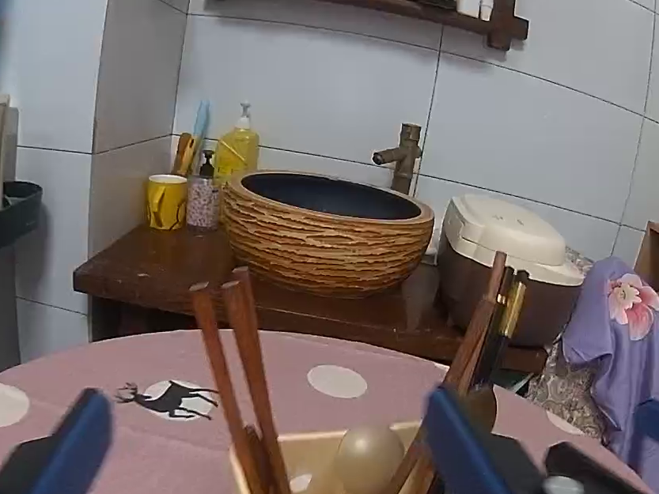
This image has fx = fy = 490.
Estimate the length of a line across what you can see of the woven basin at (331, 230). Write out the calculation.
Actual span: about 35.1 cm
Opposite edges: (221, 215), (422, 256)
Span in pixels = sqrt((422 - 221)^2 + (256 - 215)^2) = 205 px
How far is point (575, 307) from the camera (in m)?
0.72
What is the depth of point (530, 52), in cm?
96.5
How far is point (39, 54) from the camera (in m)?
0.72
